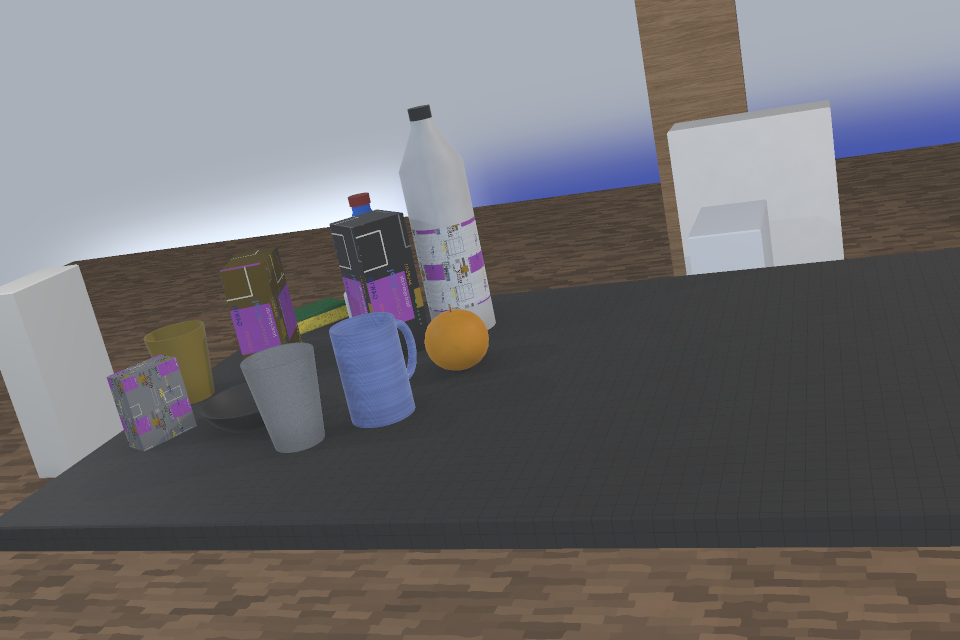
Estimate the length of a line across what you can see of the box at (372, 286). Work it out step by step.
True size ≈ 9.9 cm
Opposite edges: (346, 293), (416, 276)
Apparent size = √((416 − 346)² + (293 − 276)²) = 72 px
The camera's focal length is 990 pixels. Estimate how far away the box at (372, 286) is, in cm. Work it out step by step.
Depth = focal length × true size ÷ apparent size = 990 × 9.9 ÷ 72 = 136.1 cm
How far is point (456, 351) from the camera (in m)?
1.186
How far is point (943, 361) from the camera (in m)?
0.971
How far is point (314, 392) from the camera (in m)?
1.074
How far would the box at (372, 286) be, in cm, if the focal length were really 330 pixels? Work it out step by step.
Depth = focal length × true size ÷ apparent size = 330 × 9.9 ÷ 72 = 45.4 cm
